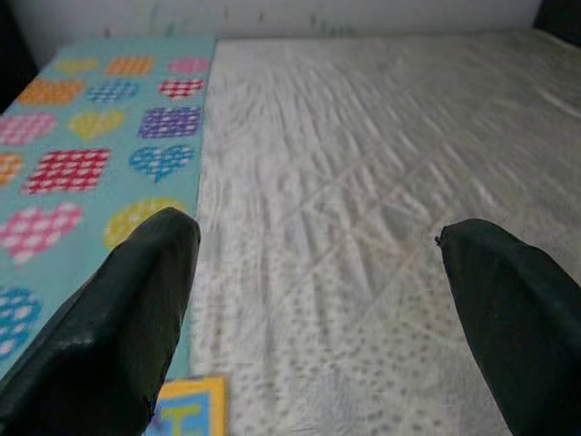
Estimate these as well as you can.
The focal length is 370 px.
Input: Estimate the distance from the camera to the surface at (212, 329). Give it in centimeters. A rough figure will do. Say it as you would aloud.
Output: forty-seven centimetres
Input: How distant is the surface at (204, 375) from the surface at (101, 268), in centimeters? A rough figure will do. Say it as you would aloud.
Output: forty centimetres
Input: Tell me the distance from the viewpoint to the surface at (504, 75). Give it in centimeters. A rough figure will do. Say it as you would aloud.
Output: one hundred seven centimetres
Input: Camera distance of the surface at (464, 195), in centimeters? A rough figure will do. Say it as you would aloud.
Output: sixty-six centimetres
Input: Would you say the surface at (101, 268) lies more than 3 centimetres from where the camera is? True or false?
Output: true
